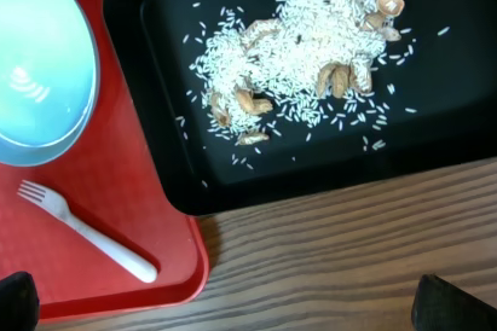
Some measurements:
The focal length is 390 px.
[request] Would moving the gripper 8 cm in its pointing direction leave it still before the black tray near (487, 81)?
[reply] Yes
[request] Can you tell how far the fork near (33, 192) is from the camera? Give it in cm. Reply in plain English.
[reply] The fork lies at roughly 39.0 cm from the camera.
[request] How far left or right of the fingertips is the fork? Give it in cm. Reply in plain English.
[reply] The lateral move that lines the hand up with the fork is 19.3 cm left.
[request] sideways and vertical correction to aim the gripper at the black tray? Give it in cm. Reply in plain English.
[reply] To face the black tray head-on, the hand should translate 17.4 cm right and 0.5 cm up.
